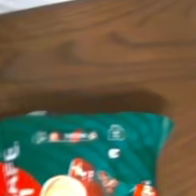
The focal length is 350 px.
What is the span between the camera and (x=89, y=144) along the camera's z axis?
1.249ft

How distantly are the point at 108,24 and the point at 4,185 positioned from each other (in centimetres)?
26.3

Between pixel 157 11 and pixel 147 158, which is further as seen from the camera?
pixel 157 11

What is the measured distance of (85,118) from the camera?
400 millimetres

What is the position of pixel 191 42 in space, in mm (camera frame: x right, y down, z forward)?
(135, -80, 501)

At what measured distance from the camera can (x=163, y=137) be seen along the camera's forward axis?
1.368 ft

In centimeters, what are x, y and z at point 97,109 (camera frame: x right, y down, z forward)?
(0.0, 1.5, 47.0)

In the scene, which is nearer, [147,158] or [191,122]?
[147,158]

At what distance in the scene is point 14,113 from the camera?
469mm

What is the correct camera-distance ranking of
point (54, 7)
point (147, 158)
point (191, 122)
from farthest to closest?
point (54, 7) → point (191, 122) → point (147, 158)

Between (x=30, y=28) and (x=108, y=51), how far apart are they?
11.6 centimetres

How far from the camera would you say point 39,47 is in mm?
499

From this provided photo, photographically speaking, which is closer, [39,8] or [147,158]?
[147,158]

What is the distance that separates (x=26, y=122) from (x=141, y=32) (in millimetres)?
215

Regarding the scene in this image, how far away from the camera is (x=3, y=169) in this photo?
1.360 ft

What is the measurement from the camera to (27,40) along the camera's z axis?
50.3 cm

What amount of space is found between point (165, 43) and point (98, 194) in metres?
0.242

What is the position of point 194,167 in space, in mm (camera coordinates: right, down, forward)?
(126, 90, 445)

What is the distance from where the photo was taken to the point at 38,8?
20.45 inches

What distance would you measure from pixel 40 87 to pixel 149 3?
0.666ft

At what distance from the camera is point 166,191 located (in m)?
0.436

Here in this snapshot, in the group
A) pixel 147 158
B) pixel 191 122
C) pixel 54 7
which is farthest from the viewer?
pixel 54 7
